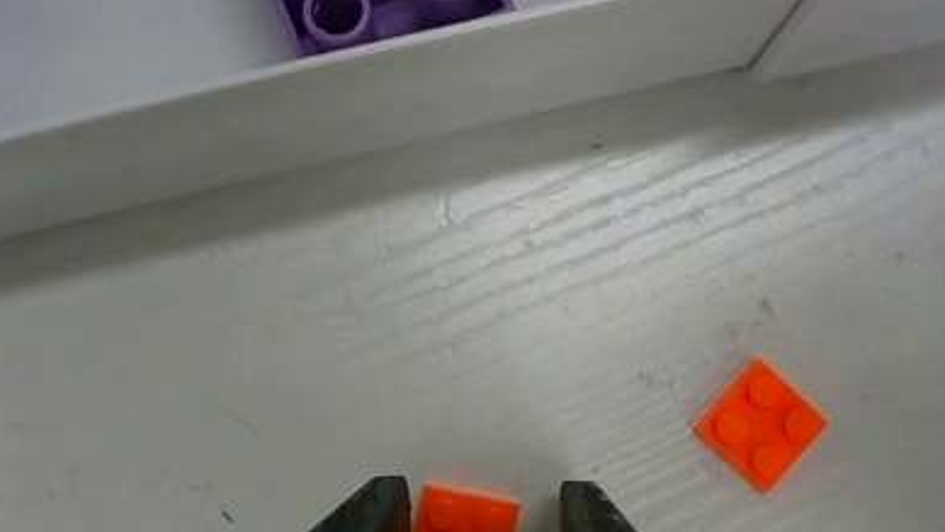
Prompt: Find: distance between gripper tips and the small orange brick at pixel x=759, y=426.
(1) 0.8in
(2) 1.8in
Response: (2)

